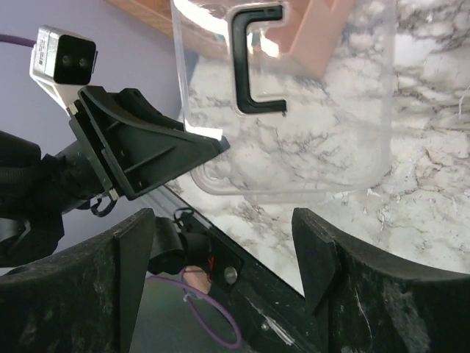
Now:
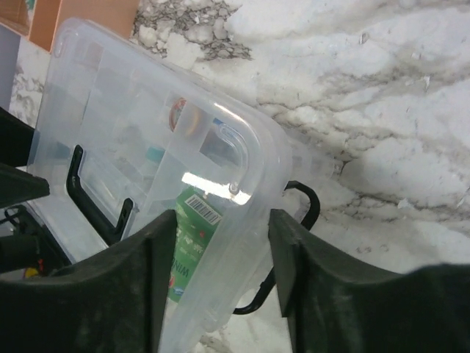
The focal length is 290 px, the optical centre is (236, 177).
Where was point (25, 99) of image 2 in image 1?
[197, 115]
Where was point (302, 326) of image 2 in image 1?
on the gripper
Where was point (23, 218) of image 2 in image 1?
[187, 221]
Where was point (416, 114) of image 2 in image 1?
out of view
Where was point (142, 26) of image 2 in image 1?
[352, 35]
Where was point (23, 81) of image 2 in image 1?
[195, 100]
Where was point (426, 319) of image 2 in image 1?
on the gripper
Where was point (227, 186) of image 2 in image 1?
out of view
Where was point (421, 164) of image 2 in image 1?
out of view
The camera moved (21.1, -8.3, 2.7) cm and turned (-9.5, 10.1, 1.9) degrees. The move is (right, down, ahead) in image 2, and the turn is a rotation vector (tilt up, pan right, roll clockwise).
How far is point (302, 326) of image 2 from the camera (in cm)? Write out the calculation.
In image 1: it moves with the camera, so can't triangulate
Depth by eye ≈ 8.5 cm
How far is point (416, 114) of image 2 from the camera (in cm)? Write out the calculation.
In image 1: out of view, so can't triangulate
Depth by eye ≈ 20.8 cm
